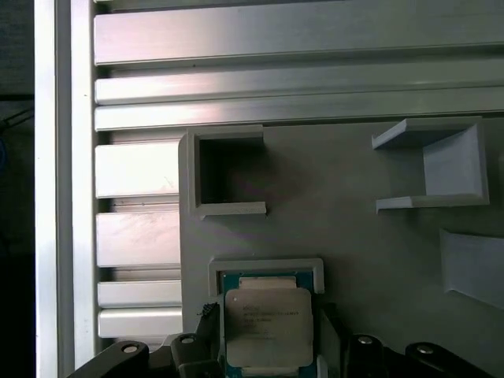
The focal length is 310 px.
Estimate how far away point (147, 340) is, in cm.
17.6
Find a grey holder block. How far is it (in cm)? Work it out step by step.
Location: (450, 143)
Endpoints: (427, 119), (432, 206)
Size in the image = √((432 - 427)² + (206 - 119)²) = 87 px
Real size ≈ 3.8 cm
Distance from the camera = focal length · real size / size in the image = 310 · 3.8 / 87 = 13.5 cm
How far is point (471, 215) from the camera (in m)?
0.17
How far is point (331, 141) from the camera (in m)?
0.17
